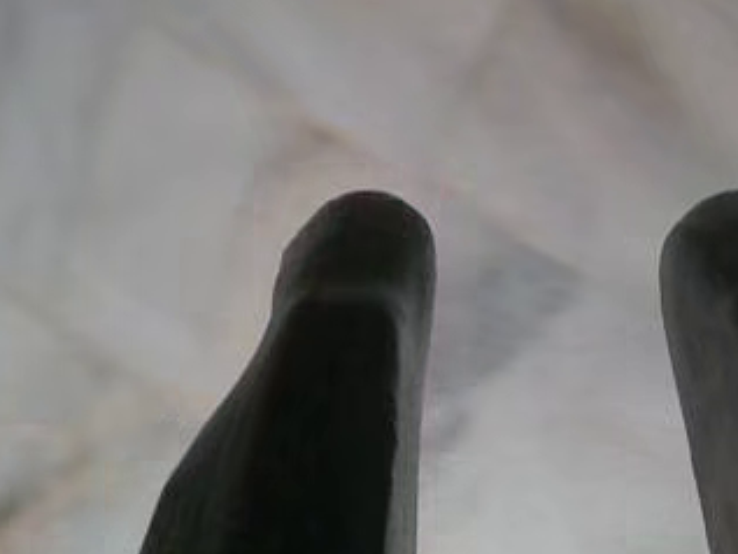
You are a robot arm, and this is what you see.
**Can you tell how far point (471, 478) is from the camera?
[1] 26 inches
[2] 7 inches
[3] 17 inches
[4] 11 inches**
1

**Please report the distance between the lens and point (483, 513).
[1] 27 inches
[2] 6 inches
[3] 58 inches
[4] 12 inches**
1

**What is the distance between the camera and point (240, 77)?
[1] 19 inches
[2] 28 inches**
2

